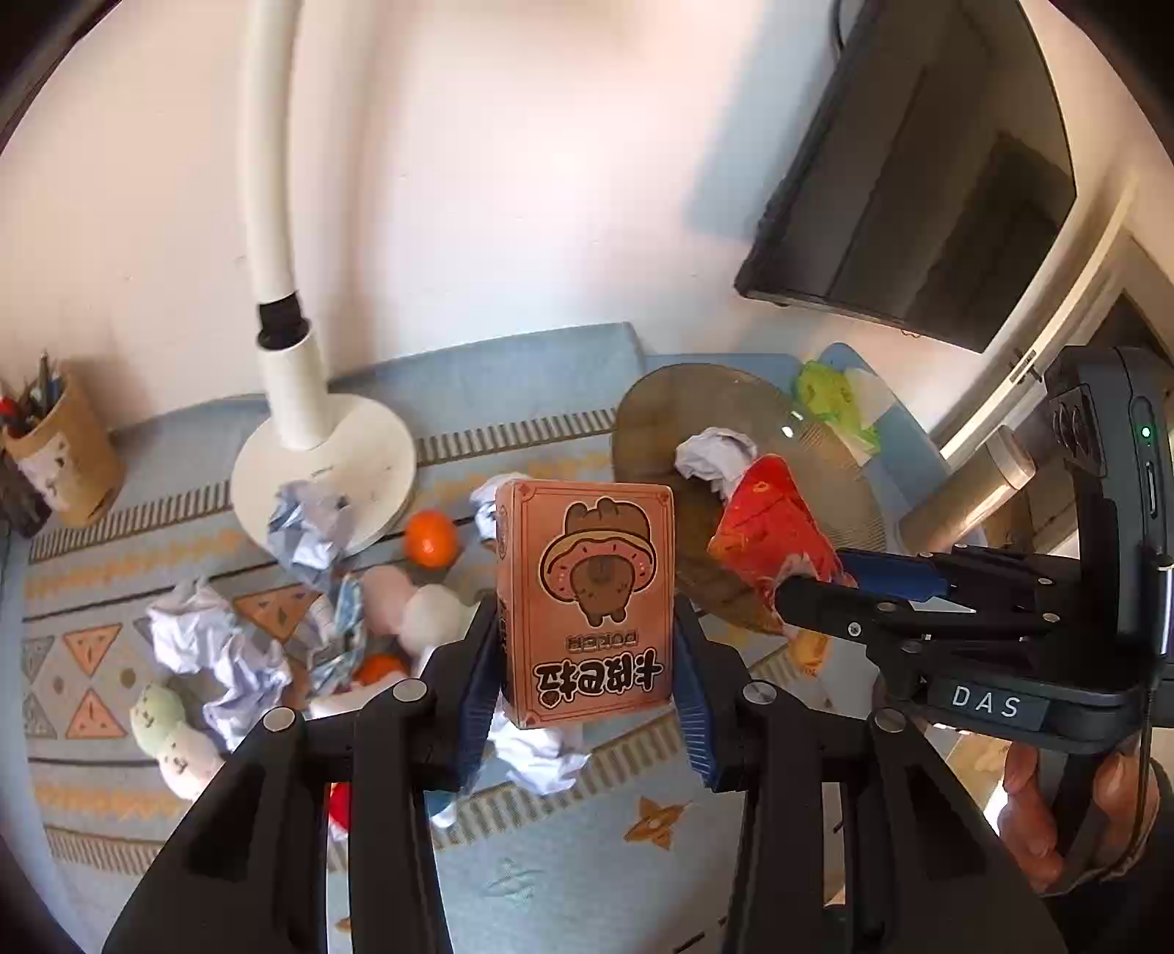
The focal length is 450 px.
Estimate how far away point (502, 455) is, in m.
0.381
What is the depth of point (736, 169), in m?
0.333
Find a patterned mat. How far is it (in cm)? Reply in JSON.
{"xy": [558, 845], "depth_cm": 21.6}
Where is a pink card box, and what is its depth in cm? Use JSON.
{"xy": [585, 599], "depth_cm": 9.8}
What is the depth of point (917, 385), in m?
1.019
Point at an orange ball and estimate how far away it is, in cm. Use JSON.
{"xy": [431, 540], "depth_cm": 28.6}
